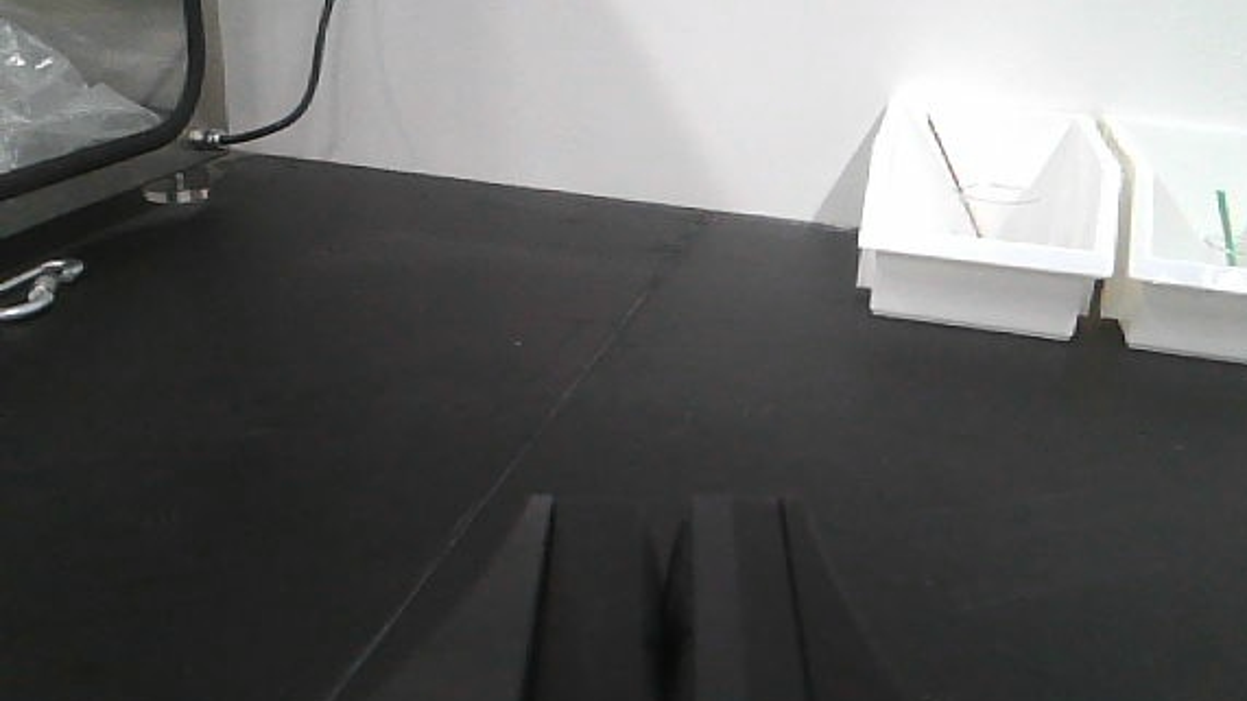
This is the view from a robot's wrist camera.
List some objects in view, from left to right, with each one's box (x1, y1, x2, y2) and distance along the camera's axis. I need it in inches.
1. metal hook: [0, 260, 83, 321], 26.0 in
2. white plastic bin: [858, 87, 1120, 338], 31.1 in

